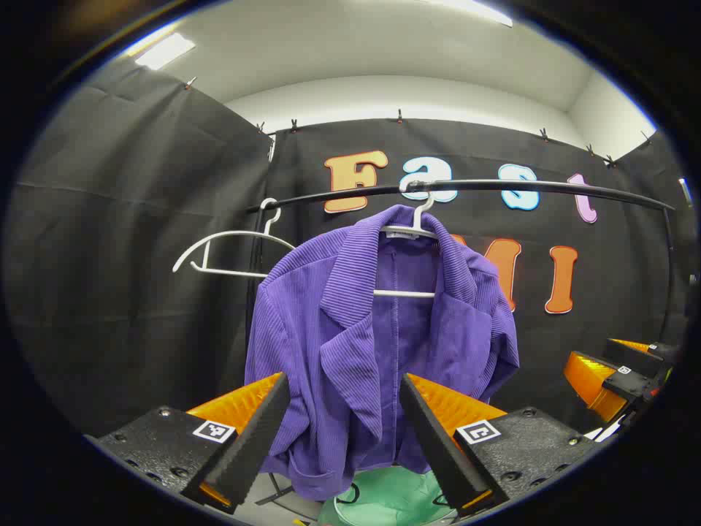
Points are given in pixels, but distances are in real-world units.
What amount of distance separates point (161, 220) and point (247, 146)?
0.737 meters

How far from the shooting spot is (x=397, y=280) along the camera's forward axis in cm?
34.9

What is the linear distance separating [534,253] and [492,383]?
646 mm

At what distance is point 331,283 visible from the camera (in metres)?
0.274

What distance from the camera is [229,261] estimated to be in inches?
34.14

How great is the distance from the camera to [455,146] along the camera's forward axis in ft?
2.856

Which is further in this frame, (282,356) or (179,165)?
(179,165)

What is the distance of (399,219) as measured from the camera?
0.324m

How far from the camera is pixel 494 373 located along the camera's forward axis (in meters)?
0.307

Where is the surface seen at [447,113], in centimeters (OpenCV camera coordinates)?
(54.9, -96.6, 98.7)

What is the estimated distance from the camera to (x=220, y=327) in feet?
2.524

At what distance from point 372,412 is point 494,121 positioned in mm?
1455

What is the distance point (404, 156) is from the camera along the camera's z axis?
3.075 feet

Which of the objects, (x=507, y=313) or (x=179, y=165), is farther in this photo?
(x=179, y=165)

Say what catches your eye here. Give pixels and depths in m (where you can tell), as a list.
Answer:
- empty white hanger [225,252]
- purple ribbed jacket [379,343]
- mint green hamper [386,500]
- black rail [503,187]: 0.268 m

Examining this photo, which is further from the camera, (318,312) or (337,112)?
(337,112)

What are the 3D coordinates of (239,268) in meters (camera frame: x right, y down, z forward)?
(-0.475, 0.025, 0.918)

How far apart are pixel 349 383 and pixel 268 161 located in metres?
1.401
